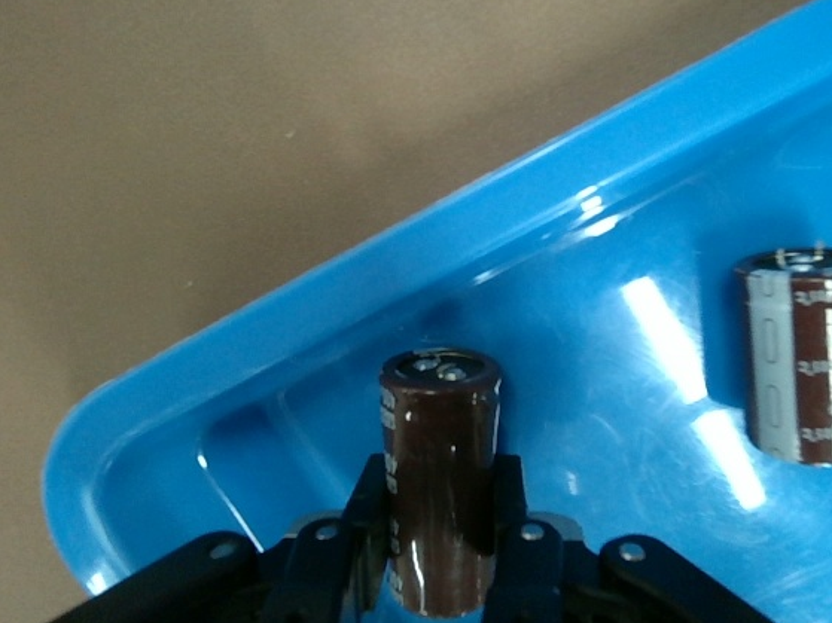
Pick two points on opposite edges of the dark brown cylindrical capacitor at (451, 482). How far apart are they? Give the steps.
True size ~ 2.4 cm
Opposite edges: (387, 482), (491, 482)
Size in the image = 491 - 387 = 104 px
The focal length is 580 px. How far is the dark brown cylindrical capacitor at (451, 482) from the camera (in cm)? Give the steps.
Depth = focal length * true size / size in the image = 580 * 2.4 / 104 = 13.4 cm
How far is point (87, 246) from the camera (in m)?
0.155
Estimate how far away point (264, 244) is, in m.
0.154
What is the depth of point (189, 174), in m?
0.150
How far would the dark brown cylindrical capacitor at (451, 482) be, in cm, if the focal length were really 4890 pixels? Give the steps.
Depth = focal length * true size / size in the image = 4890 * 2.4 / 104 = 112.8 cm
